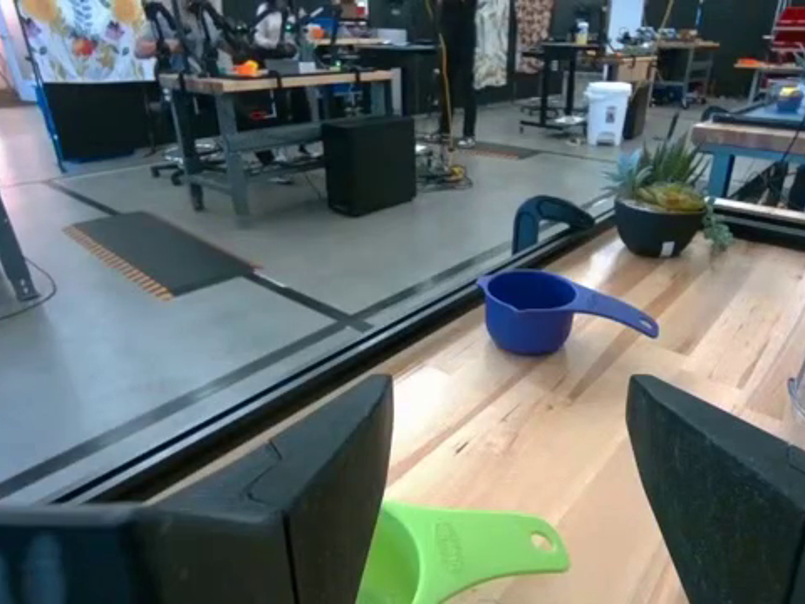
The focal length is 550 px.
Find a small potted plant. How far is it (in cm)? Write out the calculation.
Pixel: (663, 210)
Opposite edges: (643, 147), (680, 249)
Span in the image = sqrt((680 - 643)**2 + (249 - 147)**2) = 109 px
Real span ~ 13.0 cm
Depth = focal length * real span / span in the image = 550 * 13.0 / 109 = 65.6 cm
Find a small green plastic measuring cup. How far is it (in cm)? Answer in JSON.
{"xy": [443, 551], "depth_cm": 21.3}
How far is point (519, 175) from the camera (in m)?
4.85
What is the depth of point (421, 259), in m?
3.06
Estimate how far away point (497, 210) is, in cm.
392.3
